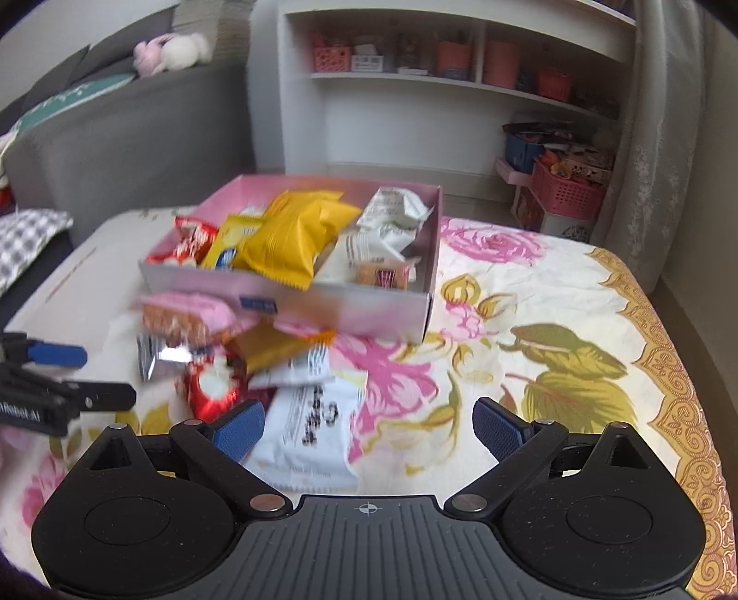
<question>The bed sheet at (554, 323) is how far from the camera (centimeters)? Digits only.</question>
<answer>26</answer>
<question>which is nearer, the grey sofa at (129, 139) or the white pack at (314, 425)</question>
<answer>white pack</answer>
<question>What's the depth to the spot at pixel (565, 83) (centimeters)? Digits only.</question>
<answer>70</answer>
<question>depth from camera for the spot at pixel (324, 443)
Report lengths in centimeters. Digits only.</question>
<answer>17</answer>
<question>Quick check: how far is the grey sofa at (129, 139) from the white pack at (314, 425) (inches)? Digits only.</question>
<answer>28</answer>
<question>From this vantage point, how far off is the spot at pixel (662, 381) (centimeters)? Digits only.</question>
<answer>22</answer>
